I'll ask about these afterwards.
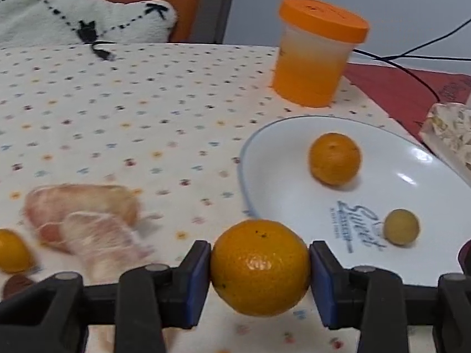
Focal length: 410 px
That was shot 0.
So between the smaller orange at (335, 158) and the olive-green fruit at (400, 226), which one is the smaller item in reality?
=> The olive-green fruit.
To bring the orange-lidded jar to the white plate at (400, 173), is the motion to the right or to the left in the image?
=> Right.
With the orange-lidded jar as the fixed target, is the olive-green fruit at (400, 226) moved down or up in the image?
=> Up.
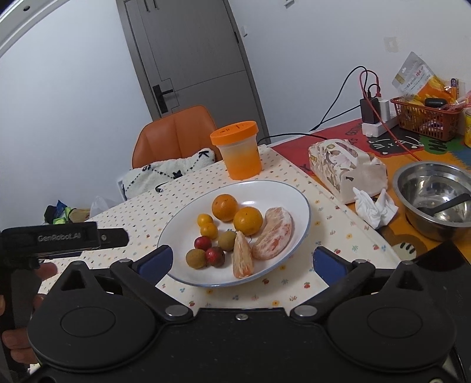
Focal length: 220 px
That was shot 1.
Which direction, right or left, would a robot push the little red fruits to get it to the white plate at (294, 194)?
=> Right.
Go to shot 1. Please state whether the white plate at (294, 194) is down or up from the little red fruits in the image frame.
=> Up.
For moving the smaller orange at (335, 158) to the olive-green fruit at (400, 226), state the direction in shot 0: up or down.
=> Down.
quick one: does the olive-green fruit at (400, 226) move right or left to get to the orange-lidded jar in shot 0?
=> Left.
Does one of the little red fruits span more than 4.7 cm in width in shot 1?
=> No.
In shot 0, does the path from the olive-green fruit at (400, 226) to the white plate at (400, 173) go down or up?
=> Up.
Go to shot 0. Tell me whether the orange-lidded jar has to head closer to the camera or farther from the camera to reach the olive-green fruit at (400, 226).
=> Closer.
